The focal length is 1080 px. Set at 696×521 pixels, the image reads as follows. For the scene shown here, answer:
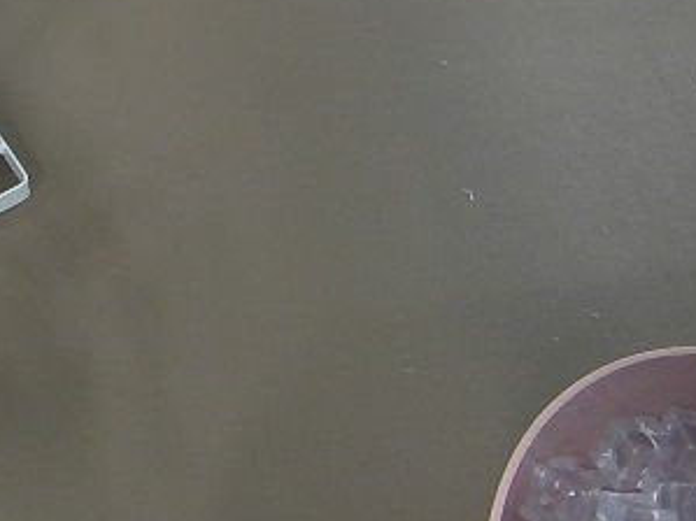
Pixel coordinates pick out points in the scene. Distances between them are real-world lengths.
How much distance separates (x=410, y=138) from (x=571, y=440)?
0.647ft

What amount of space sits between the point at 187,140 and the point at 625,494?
0.27m

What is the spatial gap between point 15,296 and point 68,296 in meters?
0.03

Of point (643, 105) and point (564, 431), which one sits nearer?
point (564, 431)

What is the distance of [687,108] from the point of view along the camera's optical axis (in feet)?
2.05

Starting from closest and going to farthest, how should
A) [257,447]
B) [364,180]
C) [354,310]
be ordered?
[257,447], [354,310], [364,180]

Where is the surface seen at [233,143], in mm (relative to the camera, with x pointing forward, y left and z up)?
(562, 59, 61)

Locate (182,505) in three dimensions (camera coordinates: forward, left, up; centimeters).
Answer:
(47.0, 7.1, -10.5)

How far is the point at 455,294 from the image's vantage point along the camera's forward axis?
542 mm

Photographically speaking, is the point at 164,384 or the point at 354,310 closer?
the point at 164,384

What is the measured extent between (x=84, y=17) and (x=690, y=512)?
38.5cm

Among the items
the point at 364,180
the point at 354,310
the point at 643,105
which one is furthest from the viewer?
the point at 643,105

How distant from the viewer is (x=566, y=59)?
0.63 meters

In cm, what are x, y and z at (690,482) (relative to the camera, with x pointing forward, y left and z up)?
(45.2, -13.1, -8.5)

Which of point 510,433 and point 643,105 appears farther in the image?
point 643,105

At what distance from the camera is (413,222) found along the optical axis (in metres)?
0.56

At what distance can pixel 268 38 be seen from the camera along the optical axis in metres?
0.60

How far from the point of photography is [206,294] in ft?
1.70

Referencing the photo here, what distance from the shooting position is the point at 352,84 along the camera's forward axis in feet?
1.95

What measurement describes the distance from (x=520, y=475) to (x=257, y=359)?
143 millimetres

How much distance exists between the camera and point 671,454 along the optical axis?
0.46 m

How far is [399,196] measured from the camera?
1.849 feet

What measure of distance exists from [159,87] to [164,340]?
0.484ft
